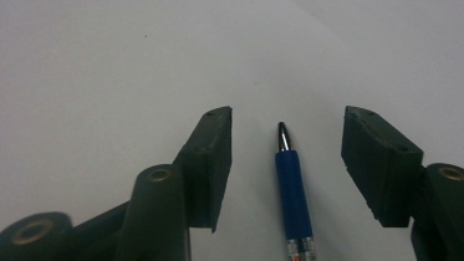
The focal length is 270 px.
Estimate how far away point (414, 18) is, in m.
0.172
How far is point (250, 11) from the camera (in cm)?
17.4
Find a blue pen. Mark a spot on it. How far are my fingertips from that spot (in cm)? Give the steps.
Where the fingertips would meet: at (284, 132), depth ≈ 11.2 cm
Blue pen: at (295, 214), depth ≈ 11.8 cm
Forward = object depth - fingertip depth = 11.8 - 11.2 = 0.6 cm
Right of the fingertips ≈ 0.5 cm
Down from the fingertips ≈ 3.7 cm
Total distance = √(forward² + right² + down²) = √(0.6² + 0.5² + 3.7²) = 3.8 cm
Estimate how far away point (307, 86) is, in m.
0.151
